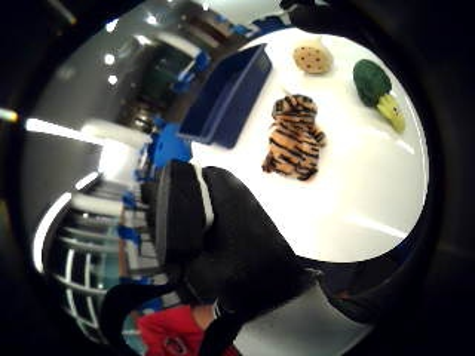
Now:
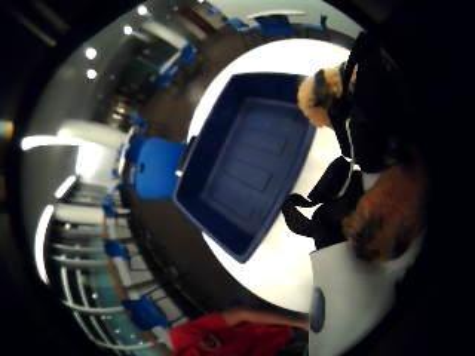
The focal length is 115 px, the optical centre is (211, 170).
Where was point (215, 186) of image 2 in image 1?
[208, 128]
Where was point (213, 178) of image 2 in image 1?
[207, 125]
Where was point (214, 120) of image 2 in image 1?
[206, 85]
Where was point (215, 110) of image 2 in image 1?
[207, 79]
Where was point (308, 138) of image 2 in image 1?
[247, 62]
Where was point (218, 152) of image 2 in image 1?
[211, 106]
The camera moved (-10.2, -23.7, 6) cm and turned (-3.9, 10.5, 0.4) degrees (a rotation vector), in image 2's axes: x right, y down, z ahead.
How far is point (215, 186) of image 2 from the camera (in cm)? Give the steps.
Match in image 1: (208, 128)
Lens distortion: small
With the camera's turn undone = (208, 128) rotated by (3.9, -10.5, -0.4) degrees = (186, 118)
Shift in y = 118 − 186 = -68 px
Pixels from centre = 118 − 170 = -52 px
Depth = (focal length × move down − pixels from centre × move ahead) / shift = (115 × (-23.7) − (-52) × 6) / (-68) = (-2725.5 − (-312)) / (-68) = -2413.5 / (-68) = 35.5 cm
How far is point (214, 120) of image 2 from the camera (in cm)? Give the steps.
Match in image 1: (206, 85)
Lens distortion: too large to triangulate
Depth by eye ≈ 31.1 cm
